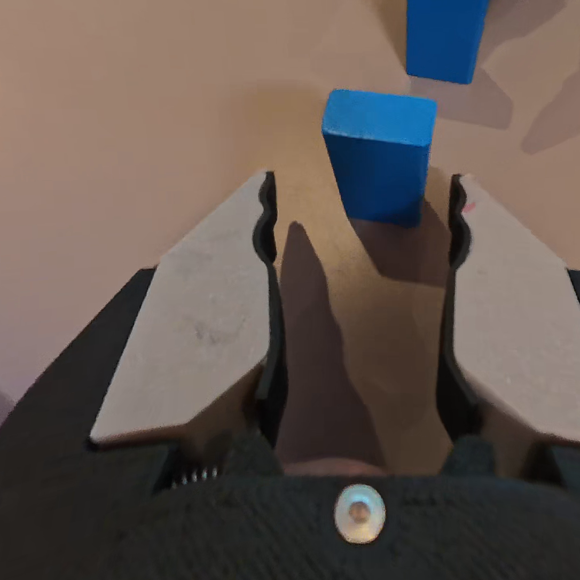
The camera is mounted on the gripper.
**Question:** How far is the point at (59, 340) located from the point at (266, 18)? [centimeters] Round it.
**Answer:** 17 centimeters

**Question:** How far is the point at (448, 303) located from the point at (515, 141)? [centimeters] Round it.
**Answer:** 11 centimeters

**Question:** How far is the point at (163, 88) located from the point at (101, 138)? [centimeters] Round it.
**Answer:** 3 centimeters

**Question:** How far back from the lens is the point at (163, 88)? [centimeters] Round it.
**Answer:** 20 centimeters

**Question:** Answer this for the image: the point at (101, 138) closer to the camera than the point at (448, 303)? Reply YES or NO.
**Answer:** NO

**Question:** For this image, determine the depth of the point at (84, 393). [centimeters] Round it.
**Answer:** 8 centimeters

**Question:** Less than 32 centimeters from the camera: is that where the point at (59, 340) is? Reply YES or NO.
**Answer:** YES

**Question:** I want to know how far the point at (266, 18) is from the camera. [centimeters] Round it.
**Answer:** 19 centimeters

